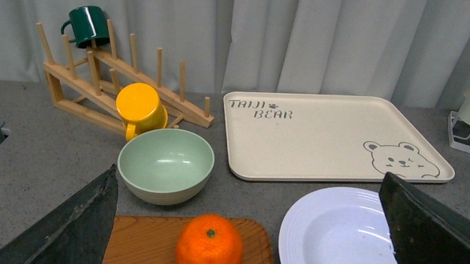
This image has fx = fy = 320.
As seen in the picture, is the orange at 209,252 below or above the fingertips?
below
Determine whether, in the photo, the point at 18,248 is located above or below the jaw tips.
below
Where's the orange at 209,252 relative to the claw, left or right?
left
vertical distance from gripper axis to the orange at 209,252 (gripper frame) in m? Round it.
0.19 down
